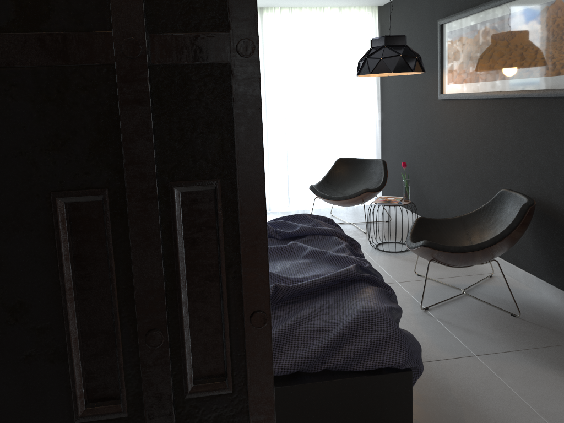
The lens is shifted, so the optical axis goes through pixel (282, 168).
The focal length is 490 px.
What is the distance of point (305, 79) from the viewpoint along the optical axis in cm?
600

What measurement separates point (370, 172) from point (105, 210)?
16.7 ft

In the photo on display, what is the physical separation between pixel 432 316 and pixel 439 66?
95.6 inches

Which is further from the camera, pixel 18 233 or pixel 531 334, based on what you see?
pixel 531 334

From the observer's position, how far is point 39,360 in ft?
1.86

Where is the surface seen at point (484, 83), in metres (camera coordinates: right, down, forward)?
(1.60, -0.67, 3.85)

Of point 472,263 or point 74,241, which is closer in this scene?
point 74,241

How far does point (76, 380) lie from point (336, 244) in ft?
7.29

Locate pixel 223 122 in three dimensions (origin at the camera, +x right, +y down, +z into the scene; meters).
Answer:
(-0.07, -0.05, 0.59)

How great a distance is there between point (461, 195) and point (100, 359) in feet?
13.6

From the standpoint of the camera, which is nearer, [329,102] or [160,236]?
[160,236]

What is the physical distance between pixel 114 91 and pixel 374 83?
5819 millimetres

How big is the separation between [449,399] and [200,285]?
203cm

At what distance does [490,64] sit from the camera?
3753mm

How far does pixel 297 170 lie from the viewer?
6.12 meters

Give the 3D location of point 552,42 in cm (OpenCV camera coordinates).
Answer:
(171, -79, 307)

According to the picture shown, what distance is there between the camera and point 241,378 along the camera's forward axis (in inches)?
24.8

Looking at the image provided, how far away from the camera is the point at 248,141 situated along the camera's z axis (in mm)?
591

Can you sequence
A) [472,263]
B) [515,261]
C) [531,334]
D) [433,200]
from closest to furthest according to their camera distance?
[531,334] → [472,263] → [515,261] → [433,200]

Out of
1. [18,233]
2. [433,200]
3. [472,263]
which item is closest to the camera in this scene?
[18,233]

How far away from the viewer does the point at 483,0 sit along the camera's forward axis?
3810 mm

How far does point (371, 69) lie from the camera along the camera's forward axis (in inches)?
160

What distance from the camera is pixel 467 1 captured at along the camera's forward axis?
403cm
